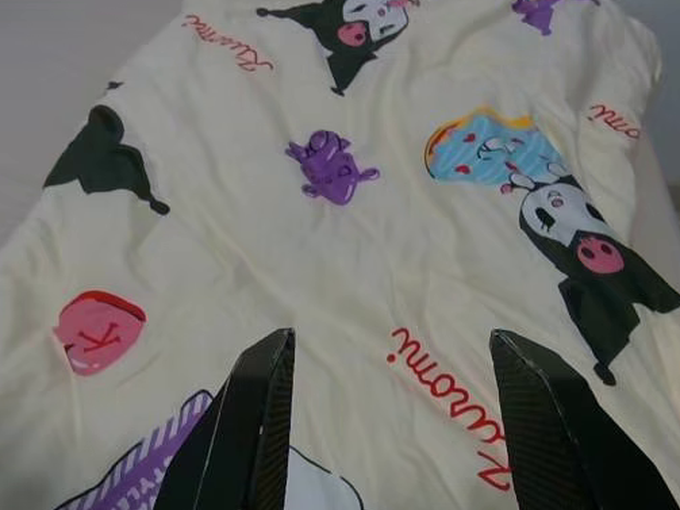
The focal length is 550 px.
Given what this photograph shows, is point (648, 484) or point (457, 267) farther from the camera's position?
point (457, 267)

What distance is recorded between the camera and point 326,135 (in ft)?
1.95

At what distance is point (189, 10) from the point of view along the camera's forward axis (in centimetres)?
72.0

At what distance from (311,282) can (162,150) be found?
211 millimetres

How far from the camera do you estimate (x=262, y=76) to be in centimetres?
65.2

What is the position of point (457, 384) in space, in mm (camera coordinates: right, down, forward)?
(88, 98, 411)

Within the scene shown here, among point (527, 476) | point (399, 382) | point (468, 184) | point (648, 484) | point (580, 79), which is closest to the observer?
point (648, 484)

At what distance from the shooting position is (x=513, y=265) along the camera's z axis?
1.470 feet

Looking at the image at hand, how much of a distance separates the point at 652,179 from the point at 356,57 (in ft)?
1.23

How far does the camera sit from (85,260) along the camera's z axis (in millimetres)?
449

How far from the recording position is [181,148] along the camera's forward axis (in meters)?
0.55

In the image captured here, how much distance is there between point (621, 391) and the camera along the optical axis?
1.258 ft

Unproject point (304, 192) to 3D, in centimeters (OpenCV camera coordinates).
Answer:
(-3.4, -6.0, 53.9)

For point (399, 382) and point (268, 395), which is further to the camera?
point (399, 382)

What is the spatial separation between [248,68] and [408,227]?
293mm

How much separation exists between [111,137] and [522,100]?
42.5 centimetres

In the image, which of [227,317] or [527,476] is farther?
[227,317]

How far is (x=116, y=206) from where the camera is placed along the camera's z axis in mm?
488

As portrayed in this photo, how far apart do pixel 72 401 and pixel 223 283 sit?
0.468 ft

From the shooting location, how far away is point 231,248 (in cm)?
48.5

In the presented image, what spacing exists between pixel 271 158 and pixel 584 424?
1.677 feet

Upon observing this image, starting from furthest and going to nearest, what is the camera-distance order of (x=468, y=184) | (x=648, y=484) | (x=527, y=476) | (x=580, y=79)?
(x=580, y=79) > (x=468, y=184) > (x=527, y=476) > (x=648, y=484)

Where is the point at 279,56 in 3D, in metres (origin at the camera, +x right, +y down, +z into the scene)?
(-0.074, -0.241, 0.682)
